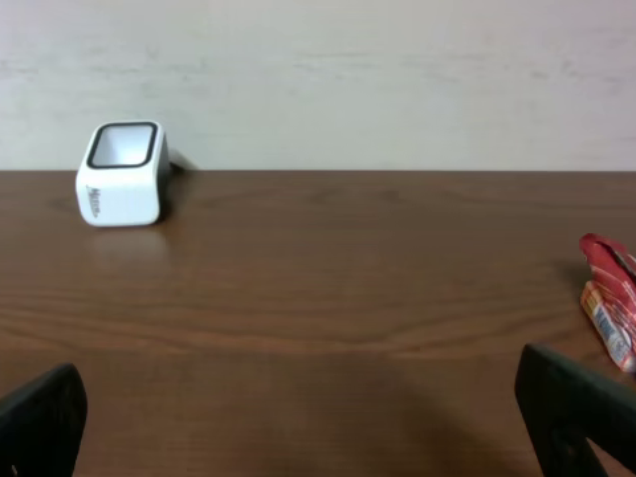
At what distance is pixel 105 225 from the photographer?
1.546 ft

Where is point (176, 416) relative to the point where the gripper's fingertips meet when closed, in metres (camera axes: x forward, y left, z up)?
(0.178, 0.085, -0.081)

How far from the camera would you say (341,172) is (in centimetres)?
61.0

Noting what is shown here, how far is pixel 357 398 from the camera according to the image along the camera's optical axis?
0.950ft

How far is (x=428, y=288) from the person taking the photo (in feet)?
1.289

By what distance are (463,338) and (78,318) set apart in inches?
12.30

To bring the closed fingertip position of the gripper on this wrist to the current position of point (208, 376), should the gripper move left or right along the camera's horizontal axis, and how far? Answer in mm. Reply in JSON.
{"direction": "left", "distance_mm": 71}

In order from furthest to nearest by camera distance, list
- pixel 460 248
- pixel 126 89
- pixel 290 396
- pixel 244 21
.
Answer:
1. pixel 126 89
2. pixel 244 21
3. pixel 460 248
4. pixel 290 396

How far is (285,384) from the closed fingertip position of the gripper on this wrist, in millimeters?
214

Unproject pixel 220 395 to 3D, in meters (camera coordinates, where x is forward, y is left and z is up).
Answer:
(0.288, 0.066, -0.106)

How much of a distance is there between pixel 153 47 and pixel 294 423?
1.552ft

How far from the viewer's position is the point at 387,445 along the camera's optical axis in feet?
0.857

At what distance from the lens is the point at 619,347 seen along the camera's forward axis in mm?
317

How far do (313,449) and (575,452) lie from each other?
0.199 metres

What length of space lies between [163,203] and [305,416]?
1.059 feet

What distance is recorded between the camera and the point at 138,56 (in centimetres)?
52.4

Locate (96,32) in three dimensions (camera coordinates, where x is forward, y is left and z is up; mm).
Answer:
(508, 274, 254)

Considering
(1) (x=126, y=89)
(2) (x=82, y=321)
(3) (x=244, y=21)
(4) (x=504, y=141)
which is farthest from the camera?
(4) (x=504, y=141)

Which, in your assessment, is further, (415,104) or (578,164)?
(578,164)

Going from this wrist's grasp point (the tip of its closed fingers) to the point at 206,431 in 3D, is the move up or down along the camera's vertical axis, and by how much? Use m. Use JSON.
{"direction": "down", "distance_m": 0.086}

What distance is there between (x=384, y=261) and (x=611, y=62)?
391 mm

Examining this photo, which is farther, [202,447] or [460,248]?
[460,248]

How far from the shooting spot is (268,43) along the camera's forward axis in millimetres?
519

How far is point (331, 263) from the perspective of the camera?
422 mm

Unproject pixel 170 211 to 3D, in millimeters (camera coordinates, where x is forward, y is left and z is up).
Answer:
(508, 178, 33)

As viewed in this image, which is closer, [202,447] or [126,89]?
[202,447]

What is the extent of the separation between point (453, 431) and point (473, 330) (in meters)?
0.098
